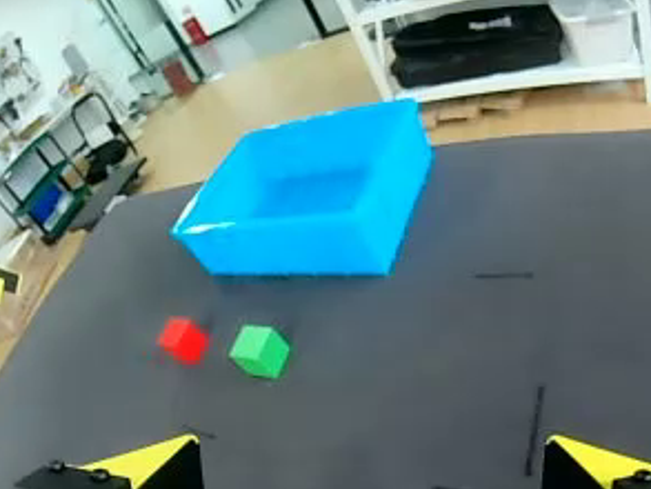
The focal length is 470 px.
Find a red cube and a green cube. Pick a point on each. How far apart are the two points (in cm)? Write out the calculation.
Red cube: at (183, 341), depth ≈ 40.1 cm
Green cube: at (258, 352), depth ≈ 35.0 cm
Offset across the image ≈ 8.8 cm
Depth offset = 40.1 - 35.0 = 5.1 cm
Distance = √(offset across the image² + depth offset²) = √(8.8² + 5.1²) = 10.2 cm
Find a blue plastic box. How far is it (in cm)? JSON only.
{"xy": [312, 196], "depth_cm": 51.2}
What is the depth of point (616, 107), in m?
1.58
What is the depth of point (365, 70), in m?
2.60
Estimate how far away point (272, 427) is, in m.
0.33
